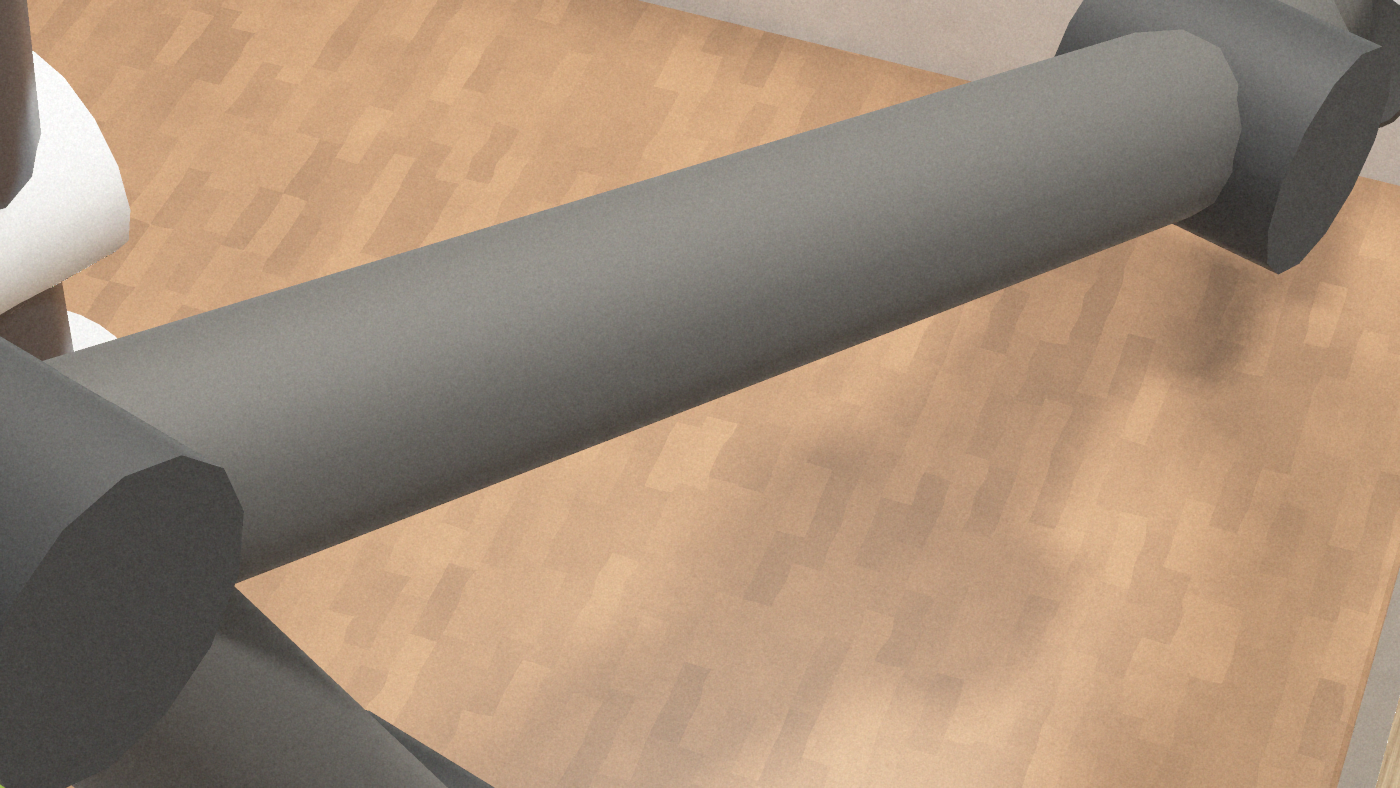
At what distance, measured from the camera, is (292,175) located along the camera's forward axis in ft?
4.193

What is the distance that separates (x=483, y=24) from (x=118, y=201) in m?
0.294

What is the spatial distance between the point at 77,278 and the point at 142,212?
0.135 ft

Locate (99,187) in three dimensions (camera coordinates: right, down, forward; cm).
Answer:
(-19.2, -6.6, 107.1)

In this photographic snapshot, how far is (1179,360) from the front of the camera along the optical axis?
1.217 m

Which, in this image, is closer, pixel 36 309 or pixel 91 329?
pixel 36 309

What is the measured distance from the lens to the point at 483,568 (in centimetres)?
114.3

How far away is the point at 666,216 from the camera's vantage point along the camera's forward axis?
30.15 inches

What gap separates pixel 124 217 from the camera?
3.556 ft

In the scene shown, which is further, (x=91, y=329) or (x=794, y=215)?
(x=91, y=329)

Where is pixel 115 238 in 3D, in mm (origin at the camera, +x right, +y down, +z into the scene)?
(-190, -51, 1090)

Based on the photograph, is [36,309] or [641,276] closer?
[641,276]

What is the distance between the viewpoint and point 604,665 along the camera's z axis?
1114 millimetres

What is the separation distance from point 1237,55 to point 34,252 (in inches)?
15.20

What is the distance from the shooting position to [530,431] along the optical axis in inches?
28.40

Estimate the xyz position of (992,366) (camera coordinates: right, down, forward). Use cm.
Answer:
(10.6, -1.0, 121.3)

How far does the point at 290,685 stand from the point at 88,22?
2.180 ft

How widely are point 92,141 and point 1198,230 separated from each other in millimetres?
355

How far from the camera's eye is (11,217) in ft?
3.457

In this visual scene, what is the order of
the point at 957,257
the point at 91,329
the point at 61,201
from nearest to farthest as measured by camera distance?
1. the point at 957,257
2. the point at 61,201
3. the point at 91,329

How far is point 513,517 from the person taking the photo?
1159mm

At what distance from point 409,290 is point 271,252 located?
0.552 metres

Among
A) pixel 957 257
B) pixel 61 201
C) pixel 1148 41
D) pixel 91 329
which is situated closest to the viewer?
pixel 957 257
